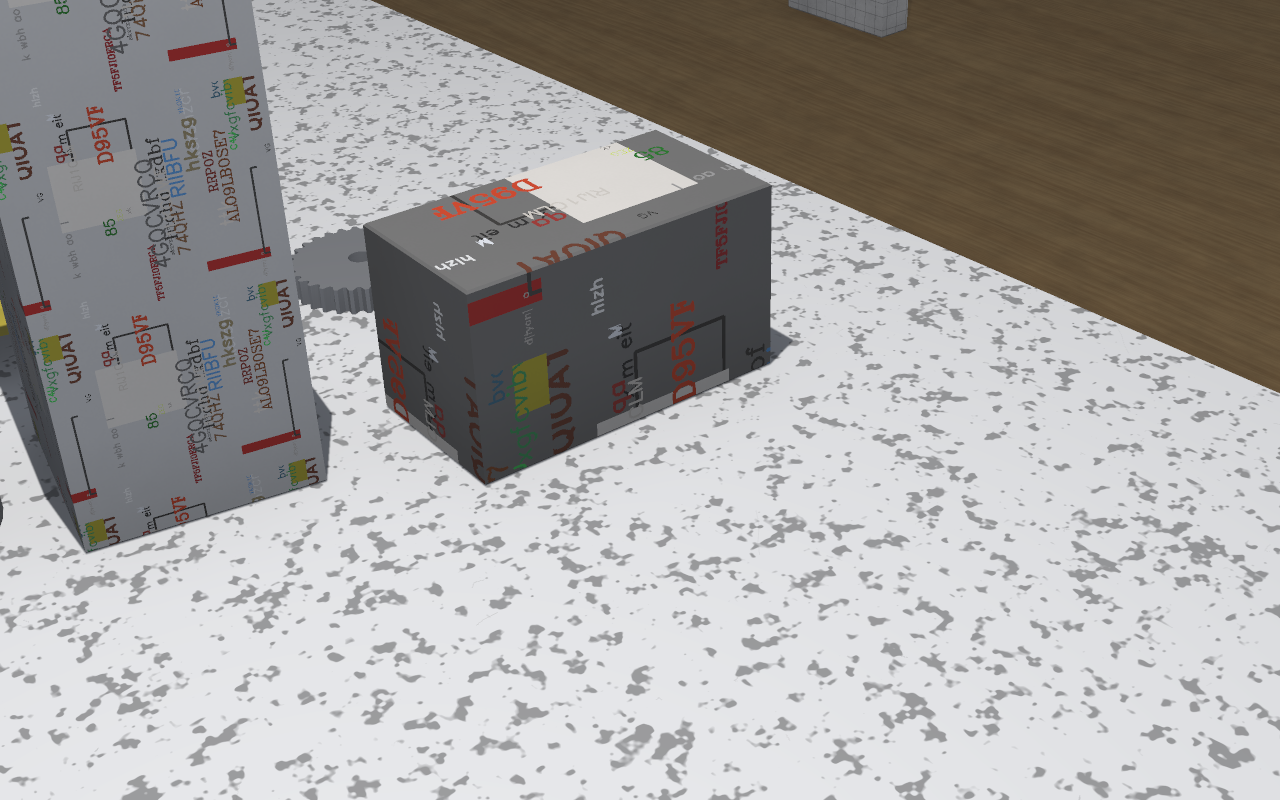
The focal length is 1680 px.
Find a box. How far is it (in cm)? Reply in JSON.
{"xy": [570, 299], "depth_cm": 50.9}
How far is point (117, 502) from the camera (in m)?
0.49
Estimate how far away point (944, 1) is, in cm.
327.4
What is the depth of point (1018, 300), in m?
0.61
